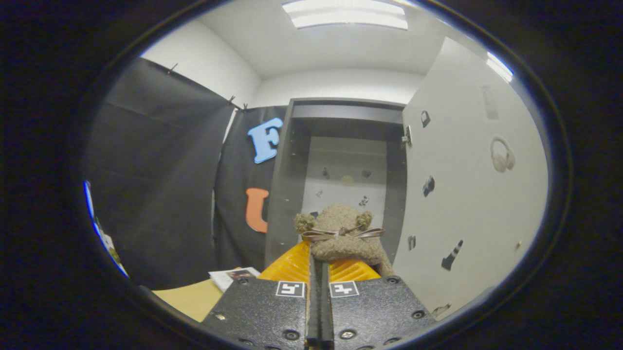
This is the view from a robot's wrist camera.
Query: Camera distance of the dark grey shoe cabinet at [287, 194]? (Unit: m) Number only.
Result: 0.472
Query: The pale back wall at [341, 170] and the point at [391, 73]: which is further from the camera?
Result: point at [391, 73]
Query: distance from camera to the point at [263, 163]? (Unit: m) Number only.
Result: 0.919
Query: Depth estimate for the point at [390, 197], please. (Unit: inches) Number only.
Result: 20.3
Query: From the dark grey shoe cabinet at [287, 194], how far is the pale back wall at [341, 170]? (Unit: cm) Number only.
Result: 26.1
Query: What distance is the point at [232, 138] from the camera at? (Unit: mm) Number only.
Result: 972
